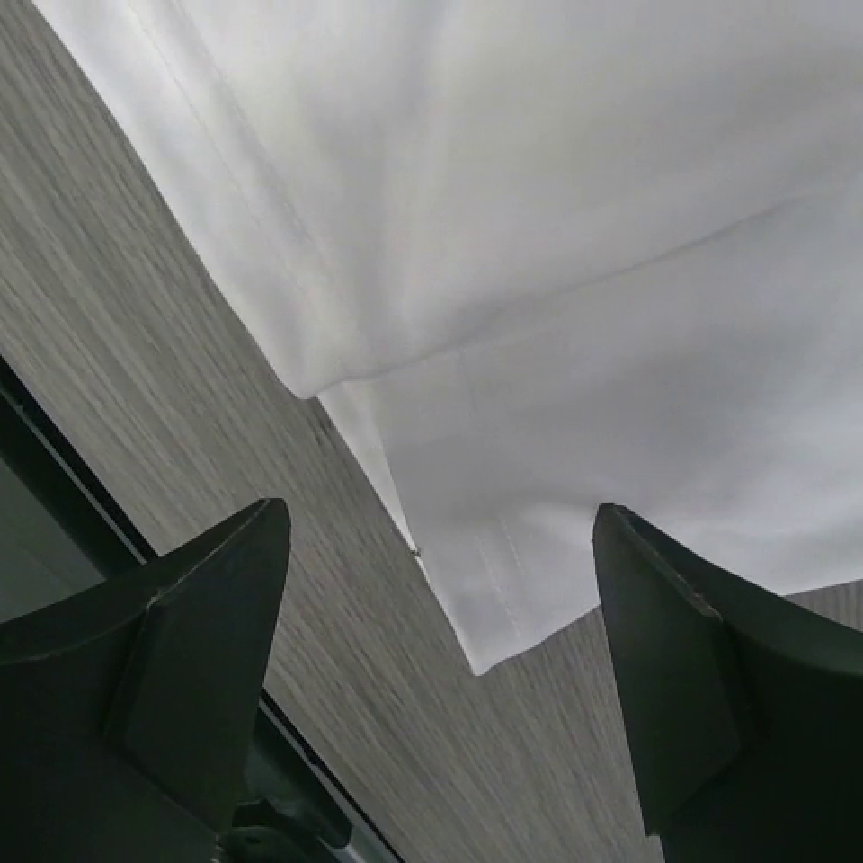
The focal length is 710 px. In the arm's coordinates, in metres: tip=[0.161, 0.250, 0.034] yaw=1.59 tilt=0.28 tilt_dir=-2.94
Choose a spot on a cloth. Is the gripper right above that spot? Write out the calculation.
Cloth: at (673, 259)
Spot straight below the gripper: (437, 510)
Offset right in the image ~ 0.041 m
Offset up in the image ~ 0.054 m
Image right, in the arm's axes = (cos(yaw), sin(yaw)) = (cos(1.59), sin(1.59)) = (-0.019, 1.000)
Image up, in the arm's axes = (-sin(yaw), cos(yaw)) = (-1.000, -0.019)
Move = offset right * image right + offset up * image up = 0.041 * (-0.019, 1.000) + 0.054 * (-1.000, -0.019) = (-0.055, 0.040) m
Target = tip + move = (0.161, 0.250) + (-0.055, 0.040) = (0.106, 0.290) m
Length of the move = sqrt((-0.055)**2 + 0.040**2) = 0.068 m
Lined up (within 0.02 m)? 0.068 >= 0.02, so no
